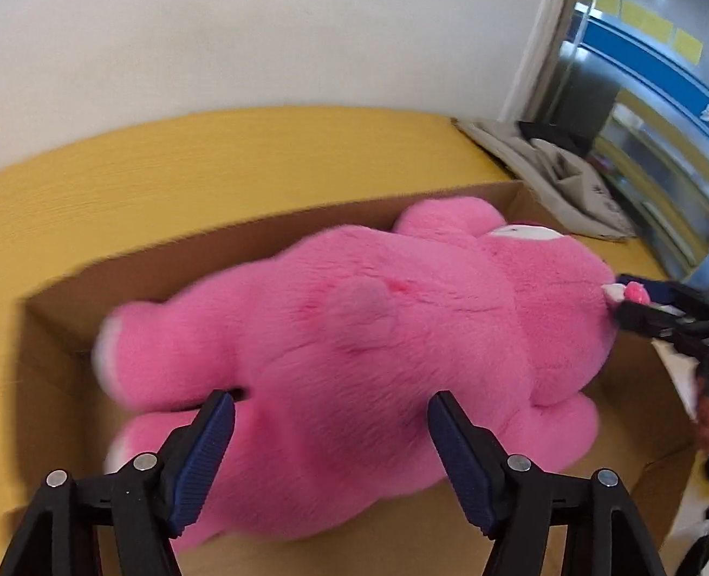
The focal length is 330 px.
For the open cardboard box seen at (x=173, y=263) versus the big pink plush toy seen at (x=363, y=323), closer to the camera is the big pink plush toy.
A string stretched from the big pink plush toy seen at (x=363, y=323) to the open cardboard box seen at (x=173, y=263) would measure 12.5 cm.
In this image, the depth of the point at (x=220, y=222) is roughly 31.5 cm.
